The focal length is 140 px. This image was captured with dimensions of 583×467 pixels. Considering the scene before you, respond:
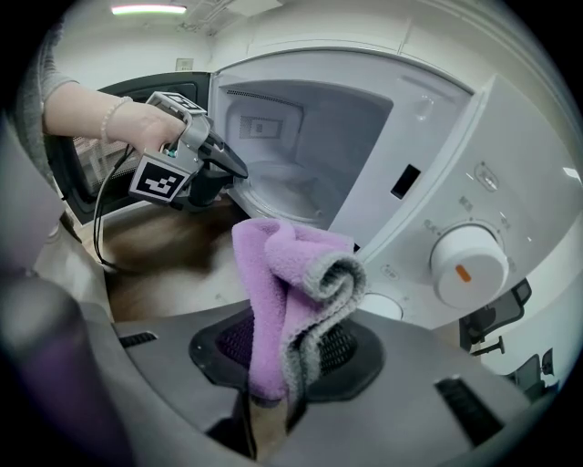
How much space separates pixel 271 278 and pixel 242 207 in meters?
0.198

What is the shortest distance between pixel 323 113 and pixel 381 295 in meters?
0.411

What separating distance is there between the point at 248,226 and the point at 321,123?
380 mm

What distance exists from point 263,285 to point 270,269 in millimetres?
10

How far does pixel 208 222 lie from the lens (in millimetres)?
236

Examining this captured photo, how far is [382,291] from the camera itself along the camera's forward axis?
9.7 cm

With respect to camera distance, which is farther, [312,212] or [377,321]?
[312,212]

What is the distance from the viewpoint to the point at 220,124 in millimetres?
211

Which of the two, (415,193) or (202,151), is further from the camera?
(202,151)

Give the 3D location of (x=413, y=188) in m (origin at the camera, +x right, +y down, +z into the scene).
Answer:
(0.081, -0.029, 0.073)

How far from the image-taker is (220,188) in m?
0.213

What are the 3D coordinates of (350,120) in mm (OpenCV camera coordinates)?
(136, -260, 258)

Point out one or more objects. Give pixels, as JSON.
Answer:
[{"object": "white knob", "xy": [469, 265]}, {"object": "folded purple cloth", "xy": [283, 284]}]

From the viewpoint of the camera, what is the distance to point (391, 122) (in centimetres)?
6.5

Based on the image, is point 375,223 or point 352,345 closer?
point 352,345

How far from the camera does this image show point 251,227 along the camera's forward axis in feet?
0.351

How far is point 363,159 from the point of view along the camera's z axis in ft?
0.967

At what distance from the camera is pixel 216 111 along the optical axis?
0.188 metres
